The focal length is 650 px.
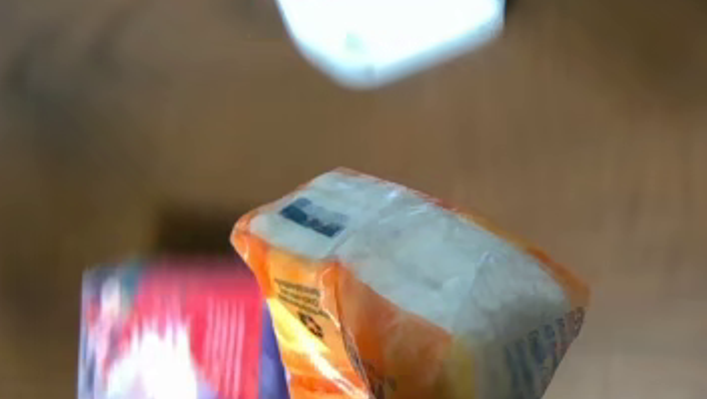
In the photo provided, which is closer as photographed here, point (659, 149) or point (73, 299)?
point (659, 149)

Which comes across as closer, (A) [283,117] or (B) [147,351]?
(B) [147,351]

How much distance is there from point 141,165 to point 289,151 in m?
0.109

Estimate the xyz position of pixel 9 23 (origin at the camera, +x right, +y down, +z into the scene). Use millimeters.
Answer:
(-241, -125, 491)

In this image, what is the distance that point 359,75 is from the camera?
0.343 meters

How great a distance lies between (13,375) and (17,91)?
19.4 cm

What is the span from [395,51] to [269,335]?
147 millimetres

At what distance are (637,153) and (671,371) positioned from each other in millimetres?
94

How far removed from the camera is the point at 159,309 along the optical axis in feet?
1.049

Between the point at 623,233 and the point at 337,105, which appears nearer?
the point at 623,233

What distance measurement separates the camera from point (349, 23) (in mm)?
295

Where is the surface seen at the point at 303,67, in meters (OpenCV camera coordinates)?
(-0.026, -0.072, 0.362)

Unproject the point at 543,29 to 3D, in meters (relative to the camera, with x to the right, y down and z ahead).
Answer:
(0.089, -0.079, 0.295)

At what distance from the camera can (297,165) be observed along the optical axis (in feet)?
1.176

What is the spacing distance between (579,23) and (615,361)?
5.99 inches

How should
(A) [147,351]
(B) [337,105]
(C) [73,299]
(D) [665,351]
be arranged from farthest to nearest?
(C) [73,299] > (B) [337,105] > (A) [147,351] > (D) [665,351]

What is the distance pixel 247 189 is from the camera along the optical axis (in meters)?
0.375

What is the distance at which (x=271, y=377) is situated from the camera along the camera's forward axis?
0.295m

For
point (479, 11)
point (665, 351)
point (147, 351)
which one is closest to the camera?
point (665, 351)

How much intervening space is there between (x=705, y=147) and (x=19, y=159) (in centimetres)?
43.4

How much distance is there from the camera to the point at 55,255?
0.450 m

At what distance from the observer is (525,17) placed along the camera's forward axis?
0.300 metres

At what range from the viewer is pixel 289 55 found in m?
0.367
